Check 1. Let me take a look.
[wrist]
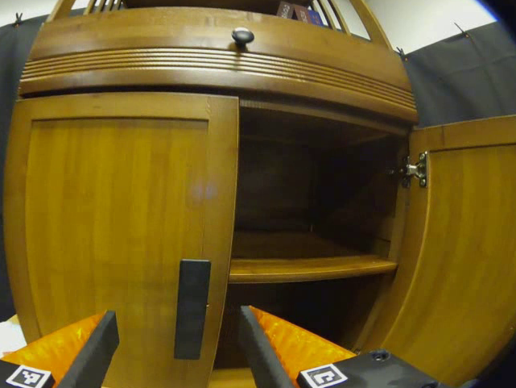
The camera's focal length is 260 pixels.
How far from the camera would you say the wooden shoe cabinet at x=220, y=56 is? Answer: 27.8 cm.
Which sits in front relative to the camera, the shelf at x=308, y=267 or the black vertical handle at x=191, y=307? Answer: The black vertical handle.
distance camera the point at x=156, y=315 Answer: 27.0 cm.
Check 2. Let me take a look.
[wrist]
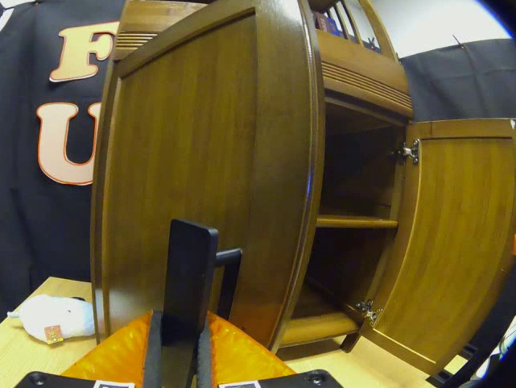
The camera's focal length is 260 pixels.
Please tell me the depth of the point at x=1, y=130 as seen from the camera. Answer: 54.1 cm.
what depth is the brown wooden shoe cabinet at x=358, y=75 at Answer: 44.1 cm.
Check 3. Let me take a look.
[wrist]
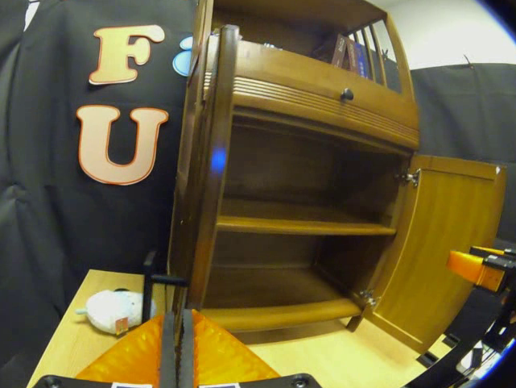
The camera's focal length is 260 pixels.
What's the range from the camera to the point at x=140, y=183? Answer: 85.1 cm.
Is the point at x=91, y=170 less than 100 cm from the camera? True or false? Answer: True.
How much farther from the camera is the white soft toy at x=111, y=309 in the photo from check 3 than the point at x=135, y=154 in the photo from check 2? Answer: 22.6 cm.
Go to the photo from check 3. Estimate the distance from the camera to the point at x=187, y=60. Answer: 84.6 cm.
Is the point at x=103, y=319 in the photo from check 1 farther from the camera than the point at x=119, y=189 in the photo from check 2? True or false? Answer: False.
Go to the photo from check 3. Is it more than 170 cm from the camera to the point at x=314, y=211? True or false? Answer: False.
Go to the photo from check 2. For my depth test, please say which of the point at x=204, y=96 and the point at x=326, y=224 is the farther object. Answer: The point at x=326, y=224.
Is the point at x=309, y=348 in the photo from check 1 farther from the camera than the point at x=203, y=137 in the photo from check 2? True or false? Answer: False.
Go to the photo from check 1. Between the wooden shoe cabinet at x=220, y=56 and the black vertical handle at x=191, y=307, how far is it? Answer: 35.1 cm.
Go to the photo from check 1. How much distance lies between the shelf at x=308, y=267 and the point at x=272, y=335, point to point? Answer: 25.9 cm.
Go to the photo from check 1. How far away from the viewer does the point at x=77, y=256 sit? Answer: 23.6 cm.
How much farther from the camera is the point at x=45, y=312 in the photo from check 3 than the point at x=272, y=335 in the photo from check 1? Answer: 56.2 cm.
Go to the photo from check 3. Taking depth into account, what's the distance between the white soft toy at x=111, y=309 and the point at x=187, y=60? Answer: 100.1 cm.
